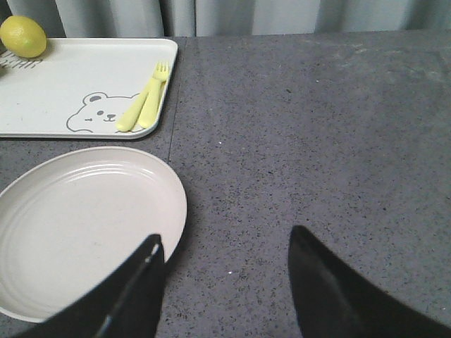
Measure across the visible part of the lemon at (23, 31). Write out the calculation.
Actual size: about 6.4 cm
Opposite edges: (23, 16), (23, 56)
Size in pixels = 56 - 16 = 40 px
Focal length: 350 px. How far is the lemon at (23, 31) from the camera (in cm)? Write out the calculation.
Distance = focal length * actual size / size in pixels = 350 * 6.4 / 40 = 56.0 cm
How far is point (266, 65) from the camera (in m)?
0.58
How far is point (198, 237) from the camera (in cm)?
34.5
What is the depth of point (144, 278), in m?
0.09
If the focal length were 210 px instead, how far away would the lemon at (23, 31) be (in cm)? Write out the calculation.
Distance = focal length * actual size / size in pixels = 210 * 6.4 / 40 = 33.6 cm
